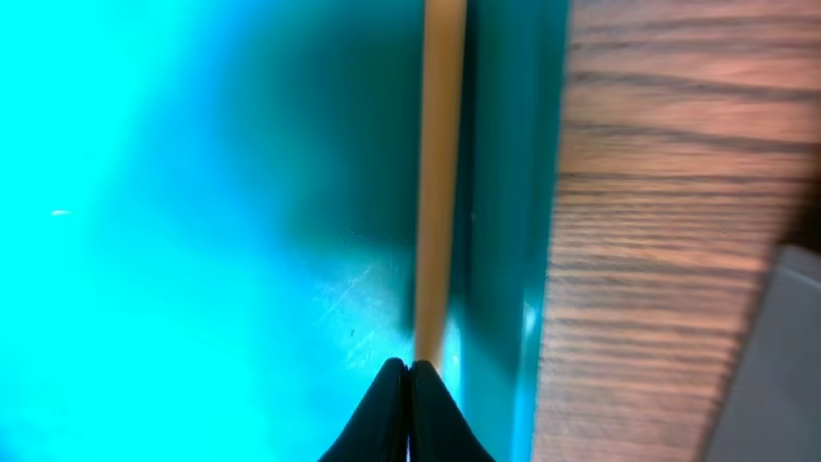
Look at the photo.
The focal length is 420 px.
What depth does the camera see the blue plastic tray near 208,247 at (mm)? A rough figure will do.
104 mm
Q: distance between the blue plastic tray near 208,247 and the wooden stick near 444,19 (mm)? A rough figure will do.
76 mm
